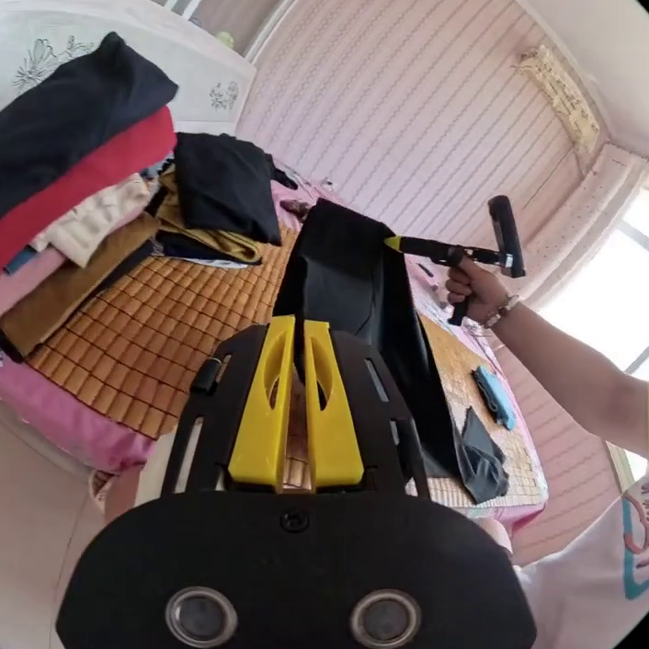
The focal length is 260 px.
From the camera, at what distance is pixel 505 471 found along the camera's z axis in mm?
767

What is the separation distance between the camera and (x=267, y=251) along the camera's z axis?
77.4 centimetres

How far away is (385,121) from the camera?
5.434 feet

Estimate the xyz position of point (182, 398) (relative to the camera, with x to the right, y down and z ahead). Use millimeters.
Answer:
(-216, 115, 350)

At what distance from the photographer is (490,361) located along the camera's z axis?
1.520 metres

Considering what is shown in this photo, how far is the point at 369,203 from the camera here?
2.123m

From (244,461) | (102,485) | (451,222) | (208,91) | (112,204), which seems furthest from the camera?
(451,222)

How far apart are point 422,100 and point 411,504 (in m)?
2.453

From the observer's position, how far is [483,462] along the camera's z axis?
69.8cm

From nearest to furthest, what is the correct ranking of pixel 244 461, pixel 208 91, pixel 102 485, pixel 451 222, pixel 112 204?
pixel 244 461
pixel 102 485
pixel 112 204
pixel 208 91
pixel 451 222

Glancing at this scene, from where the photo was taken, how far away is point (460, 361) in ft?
3.840

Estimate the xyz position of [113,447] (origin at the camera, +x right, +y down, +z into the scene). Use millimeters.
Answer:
(-288, 174, 259)

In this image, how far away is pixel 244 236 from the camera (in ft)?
1.760

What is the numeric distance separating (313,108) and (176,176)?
1.824m

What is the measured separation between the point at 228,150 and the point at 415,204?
78.50 inches

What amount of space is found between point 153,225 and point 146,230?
0.077 feet

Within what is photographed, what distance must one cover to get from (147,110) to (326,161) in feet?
6.653

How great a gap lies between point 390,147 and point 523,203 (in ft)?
4.814

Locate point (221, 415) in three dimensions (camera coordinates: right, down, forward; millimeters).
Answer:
(-31, 28, 72)

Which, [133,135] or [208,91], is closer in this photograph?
[133,135]

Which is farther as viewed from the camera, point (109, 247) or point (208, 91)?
point (208, 91)

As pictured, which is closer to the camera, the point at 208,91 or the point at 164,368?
the point at 164,368

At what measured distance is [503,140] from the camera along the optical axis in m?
1.611
